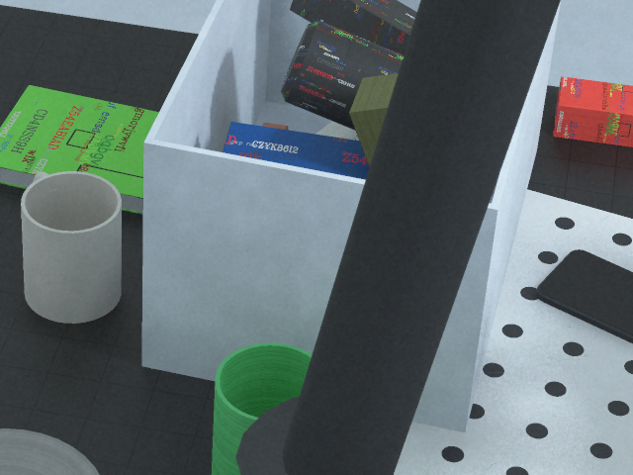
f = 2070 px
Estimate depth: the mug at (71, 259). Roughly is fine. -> About 1.6 m
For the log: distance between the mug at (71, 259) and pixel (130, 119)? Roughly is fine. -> About 0.3 m
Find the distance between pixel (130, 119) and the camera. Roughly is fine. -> About 1.9 m
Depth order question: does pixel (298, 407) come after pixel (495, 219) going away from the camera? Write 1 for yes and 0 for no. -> 0
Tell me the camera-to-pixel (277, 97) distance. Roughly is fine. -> About 1.9 m
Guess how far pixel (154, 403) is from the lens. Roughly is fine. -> About 1.6 m
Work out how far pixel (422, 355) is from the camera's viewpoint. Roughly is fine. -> About 1.2 m
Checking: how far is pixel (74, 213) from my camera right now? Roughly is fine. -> About 1.7 m
